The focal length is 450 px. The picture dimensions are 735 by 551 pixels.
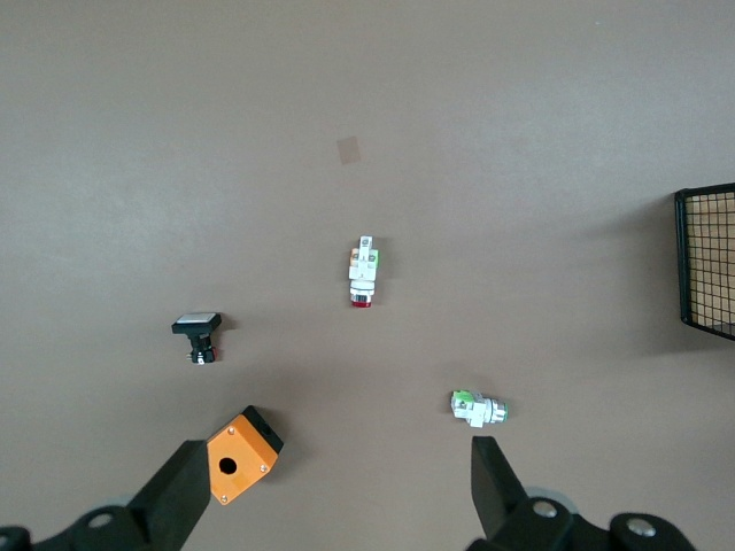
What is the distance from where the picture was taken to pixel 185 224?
549mm

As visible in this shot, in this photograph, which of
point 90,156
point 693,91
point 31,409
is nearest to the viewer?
point 693,91

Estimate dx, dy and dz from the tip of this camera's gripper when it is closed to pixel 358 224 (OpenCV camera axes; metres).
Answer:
(-0.004, -0.129, 0.371)

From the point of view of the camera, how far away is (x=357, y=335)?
1.812 feet

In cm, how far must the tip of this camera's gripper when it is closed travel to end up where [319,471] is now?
45.8

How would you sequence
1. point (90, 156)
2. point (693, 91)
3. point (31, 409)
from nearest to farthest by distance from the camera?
point (693, 91) → point (90, 156) → point (31, 409)

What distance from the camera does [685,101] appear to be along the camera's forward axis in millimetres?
493

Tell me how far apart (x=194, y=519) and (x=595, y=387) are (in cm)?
52.3

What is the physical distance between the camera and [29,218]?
0.561m

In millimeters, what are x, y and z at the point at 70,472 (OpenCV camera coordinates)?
(-411, 263, 603)

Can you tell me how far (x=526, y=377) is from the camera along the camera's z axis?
545 millimetres

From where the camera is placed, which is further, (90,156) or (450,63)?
(90,156)

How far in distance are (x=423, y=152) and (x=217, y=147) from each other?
0.246m

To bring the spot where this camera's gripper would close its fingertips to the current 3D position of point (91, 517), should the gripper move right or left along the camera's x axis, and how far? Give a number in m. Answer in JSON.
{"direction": "left", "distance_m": 0.055}

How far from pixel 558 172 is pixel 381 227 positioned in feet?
0.702

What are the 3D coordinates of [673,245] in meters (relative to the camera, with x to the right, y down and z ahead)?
(0.352, -0.041, 0.513)

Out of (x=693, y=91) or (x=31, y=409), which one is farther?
(x=31, y=409)

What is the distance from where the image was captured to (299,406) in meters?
0.569

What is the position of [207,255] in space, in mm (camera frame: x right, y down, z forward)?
(-203, -31, 552)

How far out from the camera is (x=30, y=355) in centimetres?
58.5

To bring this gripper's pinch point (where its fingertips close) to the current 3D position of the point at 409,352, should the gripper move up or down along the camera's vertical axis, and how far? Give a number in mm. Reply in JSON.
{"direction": "down", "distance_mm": 27}

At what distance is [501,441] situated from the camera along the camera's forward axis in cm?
55.8

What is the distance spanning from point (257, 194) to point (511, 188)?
0.301 meters

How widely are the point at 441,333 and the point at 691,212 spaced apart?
0.315 meters

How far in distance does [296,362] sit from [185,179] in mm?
263

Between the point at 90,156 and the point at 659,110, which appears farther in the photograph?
the point at 90,156

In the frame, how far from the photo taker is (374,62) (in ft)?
1.670
